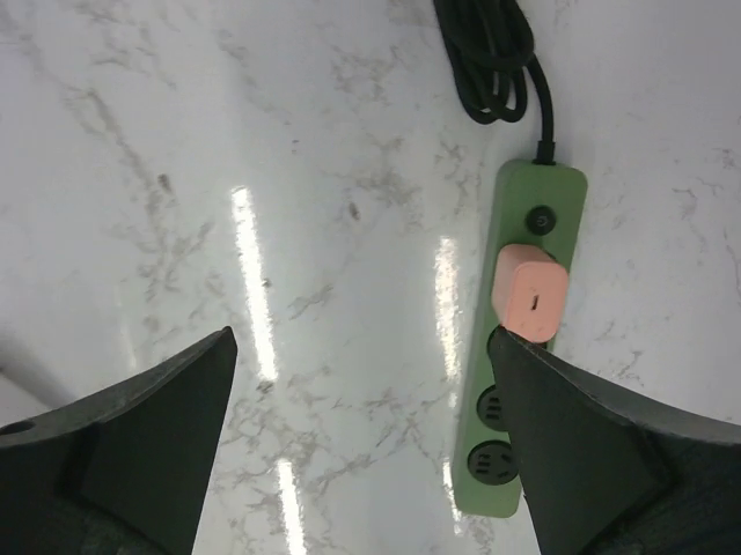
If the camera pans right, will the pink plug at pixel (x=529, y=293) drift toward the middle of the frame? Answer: Yes
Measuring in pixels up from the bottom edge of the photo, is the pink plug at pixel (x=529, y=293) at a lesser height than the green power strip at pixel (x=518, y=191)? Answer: Yes
